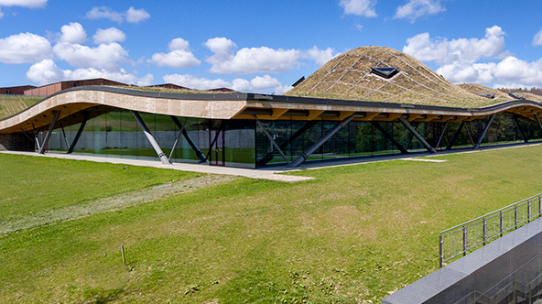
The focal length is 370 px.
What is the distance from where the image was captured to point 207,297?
7.07 meters

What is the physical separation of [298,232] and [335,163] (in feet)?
49.7

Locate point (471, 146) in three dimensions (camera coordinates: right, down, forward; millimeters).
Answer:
(21947, -528, 37833)

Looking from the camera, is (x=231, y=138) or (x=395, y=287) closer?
(x=395, y=287)

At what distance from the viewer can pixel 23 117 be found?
127ft

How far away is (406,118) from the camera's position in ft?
94.6

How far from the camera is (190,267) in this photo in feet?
27.2

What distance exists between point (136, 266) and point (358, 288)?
4802mm

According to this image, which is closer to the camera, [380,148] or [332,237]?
[332,237]

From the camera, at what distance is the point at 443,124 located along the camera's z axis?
34.9 m

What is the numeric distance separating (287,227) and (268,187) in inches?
225

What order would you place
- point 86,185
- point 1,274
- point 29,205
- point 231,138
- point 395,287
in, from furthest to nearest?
point 231,138
point 86,185
point 29,205
point 1,274
point 395,287

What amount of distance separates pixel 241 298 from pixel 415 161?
2070cm

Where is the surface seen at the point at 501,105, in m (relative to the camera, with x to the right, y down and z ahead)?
(23.88, -4.77, 35.45)

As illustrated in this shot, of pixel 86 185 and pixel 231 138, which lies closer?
pixel 86 185

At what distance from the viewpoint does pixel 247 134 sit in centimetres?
2287

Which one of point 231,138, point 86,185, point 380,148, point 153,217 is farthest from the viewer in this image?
point 380,148

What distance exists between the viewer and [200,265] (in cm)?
840

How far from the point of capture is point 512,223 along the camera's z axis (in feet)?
31.9

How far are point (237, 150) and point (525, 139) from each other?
1704 inches

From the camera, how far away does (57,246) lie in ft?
32.7

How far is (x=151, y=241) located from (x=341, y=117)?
1710cm

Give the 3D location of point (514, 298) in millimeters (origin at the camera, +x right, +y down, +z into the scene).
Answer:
(5691, 3423, 8154)
